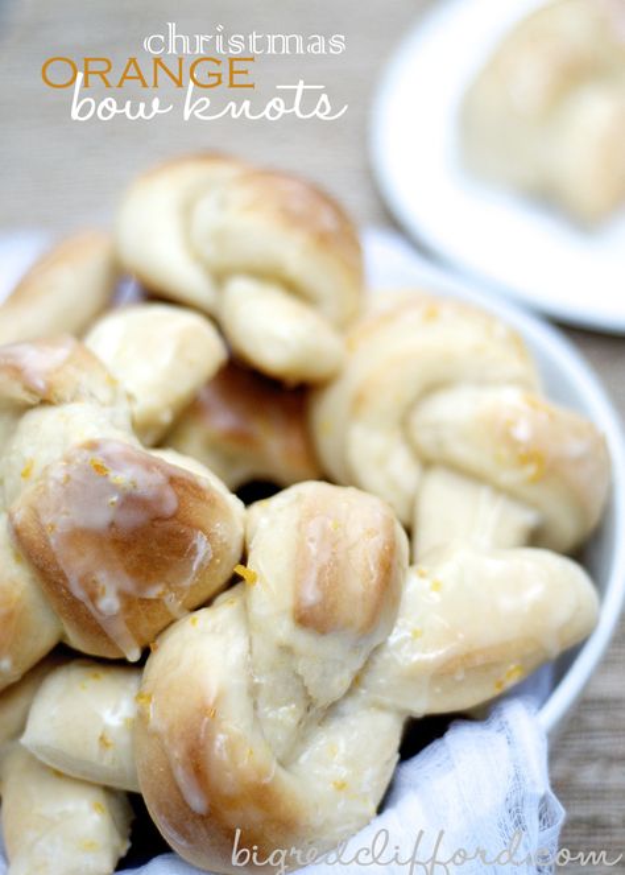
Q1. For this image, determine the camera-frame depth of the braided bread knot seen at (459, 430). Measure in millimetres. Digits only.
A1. 407

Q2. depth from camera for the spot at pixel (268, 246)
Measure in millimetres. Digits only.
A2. 425

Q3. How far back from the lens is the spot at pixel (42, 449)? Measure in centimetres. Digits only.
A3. 36.1

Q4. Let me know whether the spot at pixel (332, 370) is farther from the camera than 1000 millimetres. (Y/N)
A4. N

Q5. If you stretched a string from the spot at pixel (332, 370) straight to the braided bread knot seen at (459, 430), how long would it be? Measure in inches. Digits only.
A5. 1.6

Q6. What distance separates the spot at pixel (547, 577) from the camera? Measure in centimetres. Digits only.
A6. 37.8

